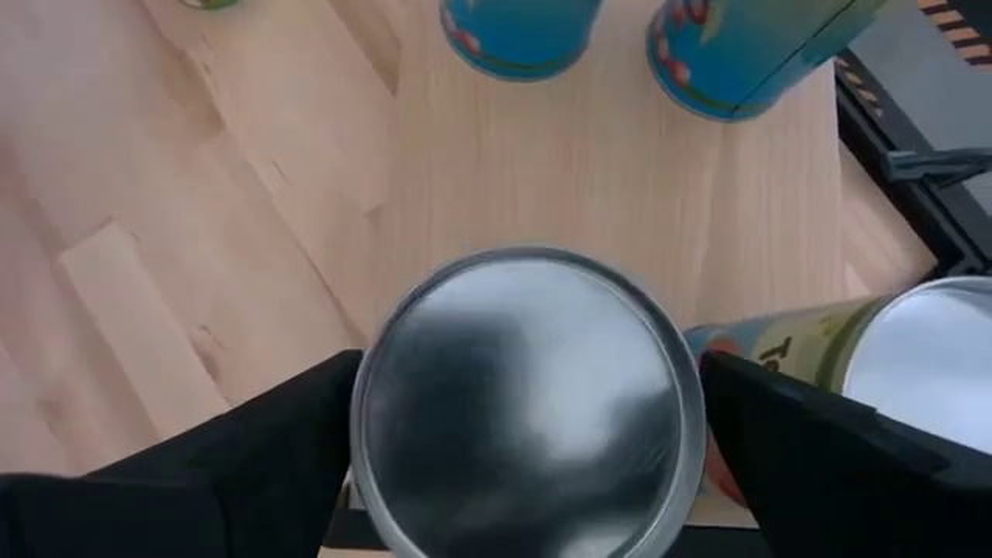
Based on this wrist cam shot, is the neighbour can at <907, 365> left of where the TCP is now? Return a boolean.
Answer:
False
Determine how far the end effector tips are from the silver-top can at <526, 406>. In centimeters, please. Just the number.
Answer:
1.6
